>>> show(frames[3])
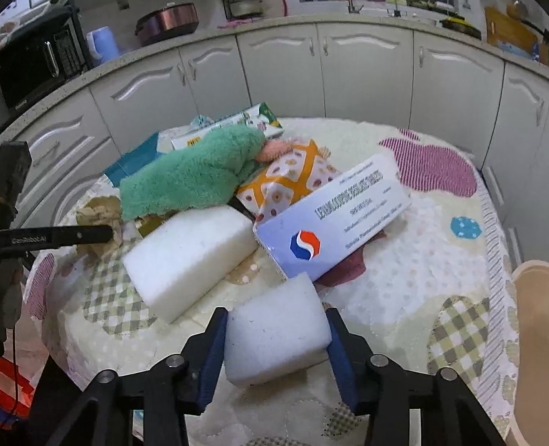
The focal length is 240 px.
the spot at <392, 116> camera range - 1067 millimetres.
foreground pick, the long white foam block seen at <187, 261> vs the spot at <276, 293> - The spot at <276, 293>.
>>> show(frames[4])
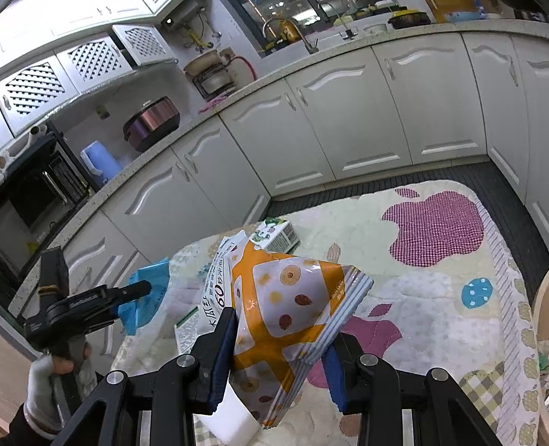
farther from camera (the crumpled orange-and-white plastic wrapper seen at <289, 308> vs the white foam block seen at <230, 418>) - The white foam block.
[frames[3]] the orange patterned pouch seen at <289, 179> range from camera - 170 millimetres.
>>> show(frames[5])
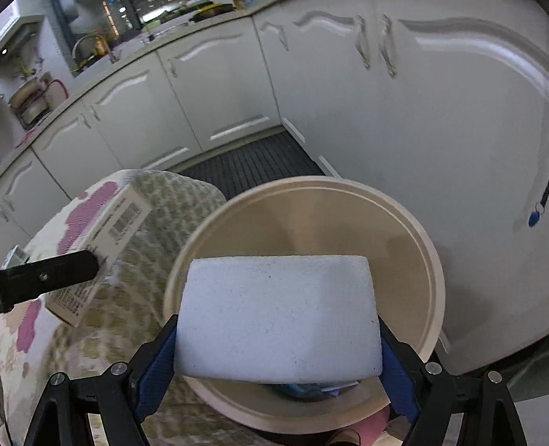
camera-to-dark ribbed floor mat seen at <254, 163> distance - 1173 millimetres.
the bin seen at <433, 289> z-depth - 169 millimetres.
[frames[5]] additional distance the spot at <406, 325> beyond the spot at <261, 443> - 55 millimetres.
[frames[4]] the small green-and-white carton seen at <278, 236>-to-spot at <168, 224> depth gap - 622 millimetres.
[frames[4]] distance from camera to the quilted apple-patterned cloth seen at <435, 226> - 232 millimetres.
